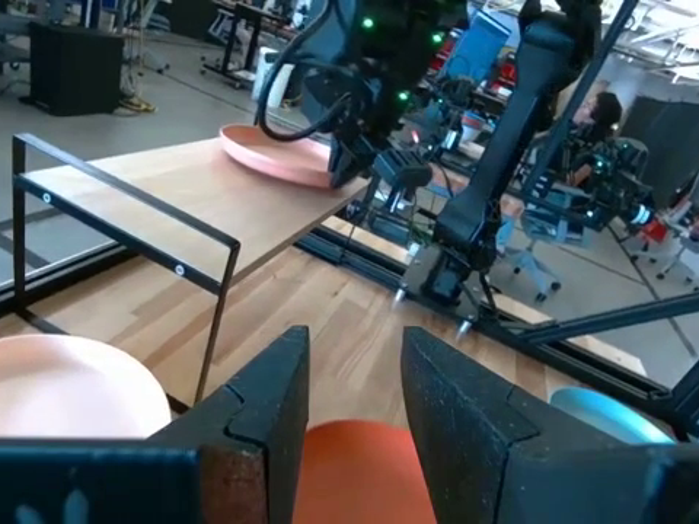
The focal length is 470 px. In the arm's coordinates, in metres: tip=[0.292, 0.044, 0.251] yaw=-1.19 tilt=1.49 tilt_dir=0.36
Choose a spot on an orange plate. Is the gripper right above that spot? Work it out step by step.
Orange plate: at (289, 166)
Going straight down, the gripper lands: below the image
Error right in the image ≈ -0.025 m
Error up in the image ≈ 0.442 m
Image right, in the arm's axes = (cos(yaw), sin(yaw)) = (cos(-1.19), sin(-1.19)) = (0.372, -0.928)
Image up, in the arm's axes = (-sin(yaw), cos(yaw)) = (0.928, 0.372)
Move = error right × image right + error up × image up = -0.025 × (0.372, -0.928) + 0.442 × (0.928, 0.372) = (0.401, 0.188) m
Target = tip + move = (0.292, 0.044) + (0.401, 0.188) = (0.693, 0.232) m
Distance to move = √(0.401² + 0.188²) = 0.443 m
Lined up (within 0.02 m)? 0.443 ≥ 0.02, so no
